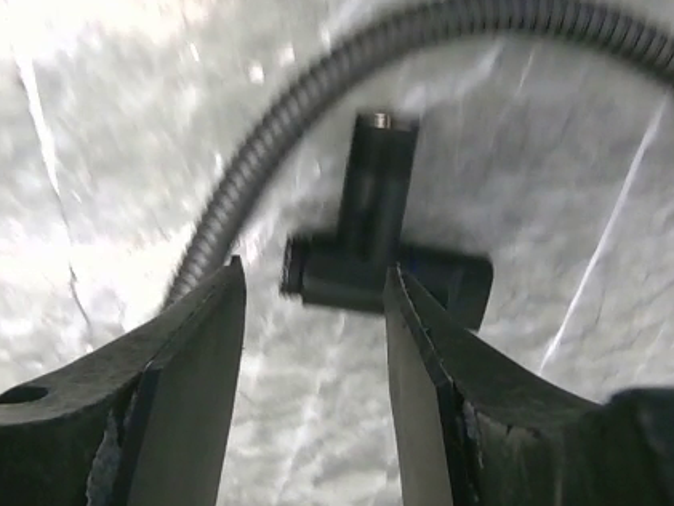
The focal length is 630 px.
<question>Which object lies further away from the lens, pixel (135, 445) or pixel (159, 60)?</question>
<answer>pixel (159, 60)</answer>
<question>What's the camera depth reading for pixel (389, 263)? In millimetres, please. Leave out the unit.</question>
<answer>194</answer>
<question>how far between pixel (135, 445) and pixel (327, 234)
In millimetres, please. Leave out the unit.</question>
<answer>134</answer>
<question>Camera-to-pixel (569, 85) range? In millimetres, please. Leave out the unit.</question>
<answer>193</answer>
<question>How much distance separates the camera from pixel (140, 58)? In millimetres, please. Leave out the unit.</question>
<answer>186</answer>
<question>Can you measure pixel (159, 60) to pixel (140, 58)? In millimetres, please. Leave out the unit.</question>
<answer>6</answer>
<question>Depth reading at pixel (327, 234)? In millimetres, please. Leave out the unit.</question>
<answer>204</answer>
